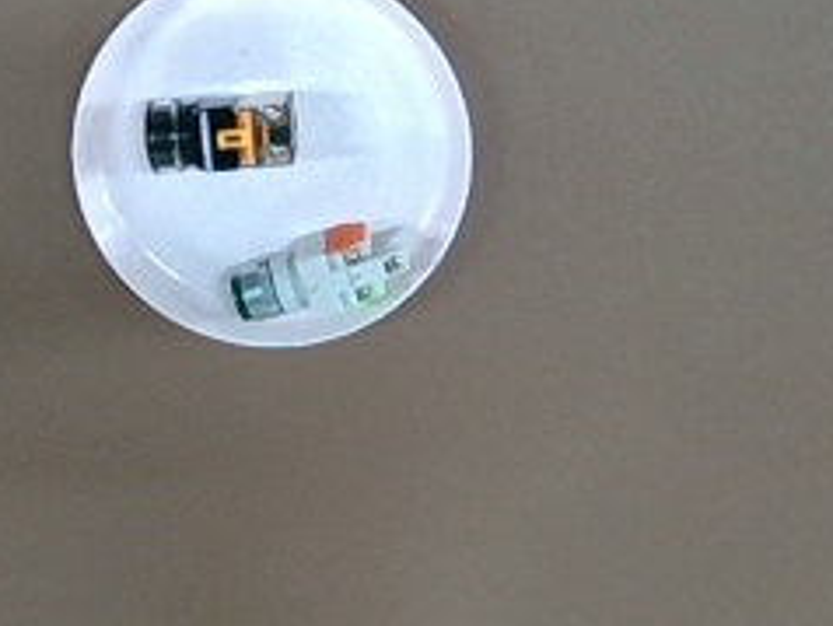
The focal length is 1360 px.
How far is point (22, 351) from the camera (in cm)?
68.0
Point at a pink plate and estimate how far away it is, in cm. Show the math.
Location: (274, 33)
Edge pixels: (71, 152), (470, 152)
Size in the image = 470 - 71 = 399 px
Physical size ≈ 18.6 cm
Depth = focal length · physical size / size in the image = 1360 · 18.6 / 399 = 63.4 cm
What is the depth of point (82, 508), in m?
0.703
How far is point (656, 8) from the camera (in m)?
0.620
